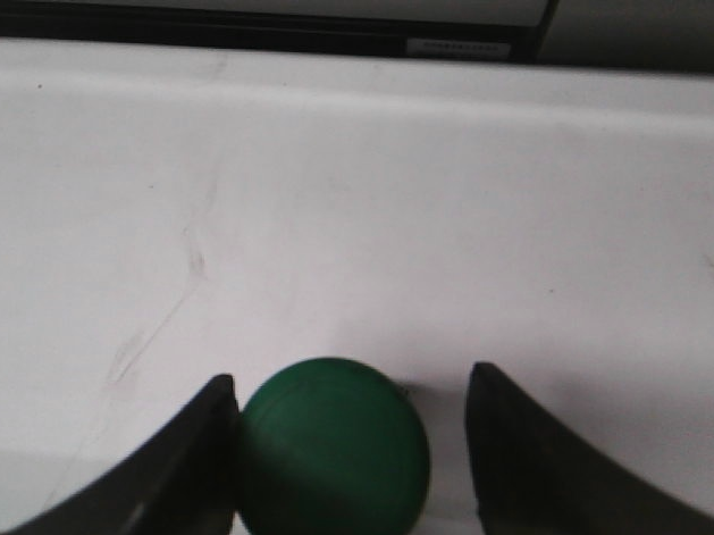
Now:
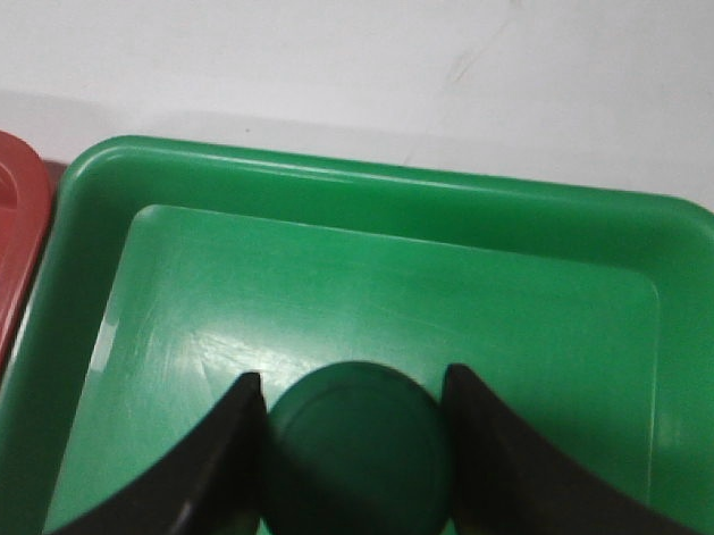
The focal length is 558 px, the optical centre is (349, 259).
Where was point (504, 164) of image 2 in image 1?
hidden
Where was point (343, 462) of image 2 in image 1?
moved
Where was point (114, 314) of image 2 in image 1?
out of view
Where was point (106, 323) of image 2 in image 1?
out of view
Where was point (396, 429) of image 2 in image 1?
moved
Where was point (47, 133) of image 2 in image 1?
out of view
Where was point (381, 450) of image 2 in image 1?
moved
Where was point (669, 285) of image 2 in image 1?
out of view
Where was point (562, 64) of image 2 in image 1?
[248, 350]
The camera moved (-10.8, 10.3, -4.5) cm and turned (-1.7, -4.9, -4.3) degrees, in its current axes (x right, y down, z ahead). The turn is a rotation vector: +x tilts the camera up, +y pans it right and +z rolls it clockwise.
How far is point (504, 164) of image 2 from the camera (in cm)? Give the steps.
Match in image 1: hidden, so can't triangulate
Depth by eye ≈ 22.5 cm
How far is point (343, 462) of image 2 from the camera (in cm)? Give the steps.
Match in image 1: it moved, so can't triangulate
Depth by eye ≈ 9.8 cm
